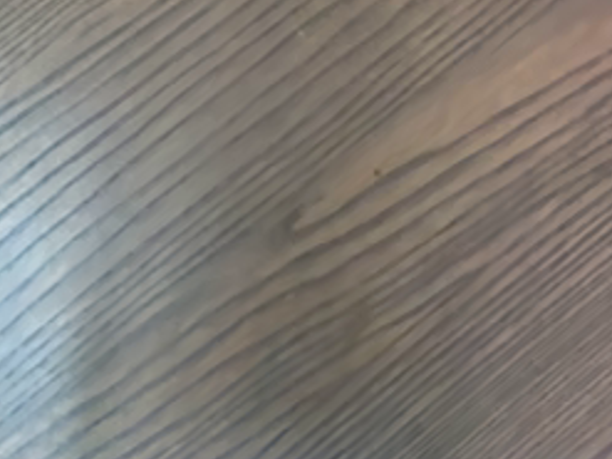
Query: what depth is point (x=590, y=405) at
a) 56.2 cm
b) 39.5 cm
c) 79.9 cm
Result: b
Query: Guess how far point (x=162, y=333) is from the lens.
a) 16.0 cm
b) 168.0 cm
c) 35.0 cm
d) 76.7 cm
Result: c
Query: what depth is point (x=350, y=289) at
a) 37.1 cm
b) 17.0 cm
c) 7.8 cm
Result: a
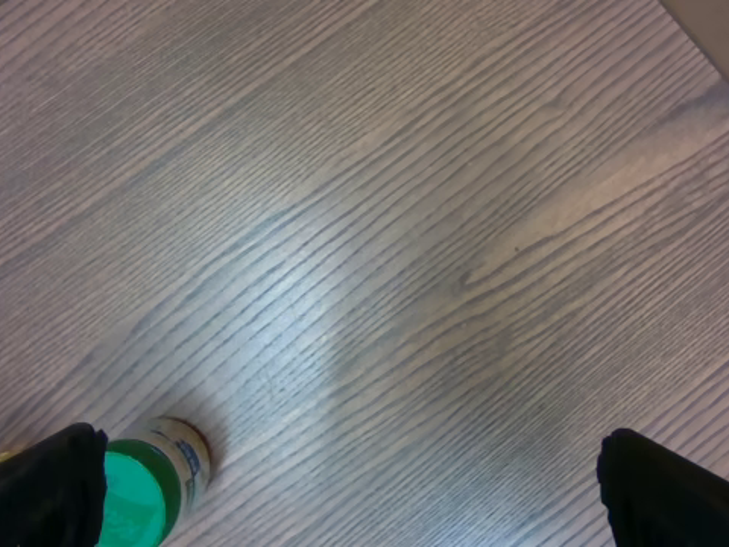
Query: what depth is point (x=555, y=224) at
a) 51.5 cm
b) 25.7 cm
c) 36.4 cm
Result: c
Query: Guess how far point (x=299, y=306) is from the lens.
a) 35.6 cm
b) 18.9 cm
c) 66.8 cm
Result: a
Query: what depth is point (x=600, y=444) at
a) 18.1 cm
b) 35.3 cm
c) 4.8 cm
d) 9.3 cm
Result: b
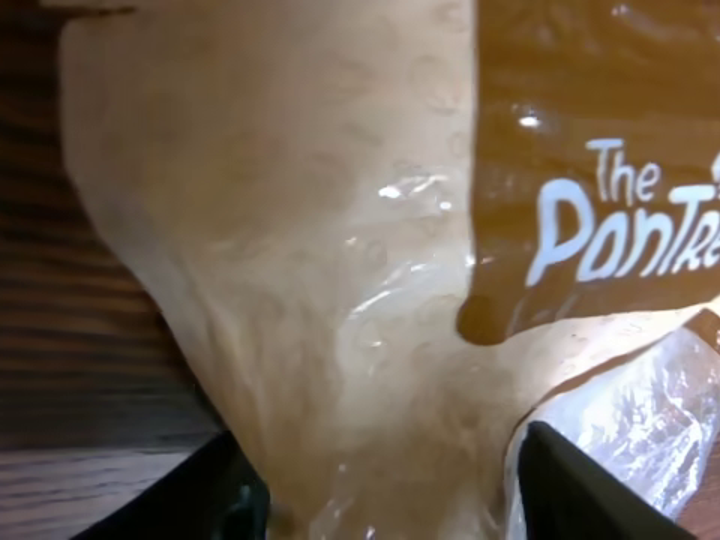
Query: what depth is point (x=138, y=222) at
a) 7.0 cm
b) 14.0 cm
Result: a
Query: Guess how far point (x=152, y=294) is from the lens.
a) 5.4 cm
b) 7.6 cm
Result: b
Query: what depth is point (x=645, y=345) at
a) 11.6 cm
b) 53.4 cm
c) 5.4 cm
d) 24.8 cm
Result: a
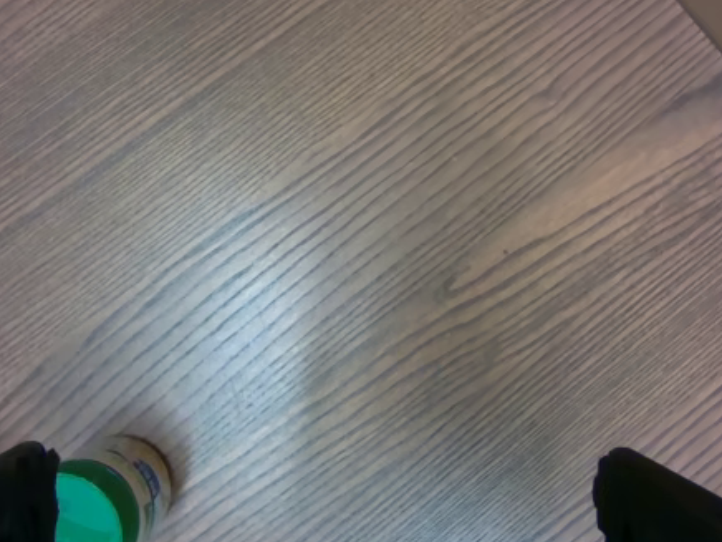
Query: what depth is point (x=327, y=77) at
a) 36.9 cm
b) 61.0 cm
Result: a
Query: Guess how far point (x=300, y=188) is from the lens.
a) 157.3 cm
b) 36.1 cm
c) 75.4 cm
d) 17.3 cm
Result: b
Query: what depth is point (x=85, y=373) at
a) 34.3 cm
b) 61.9 cm
c) 112.0 cm
d) 19.0 cm
Result: a
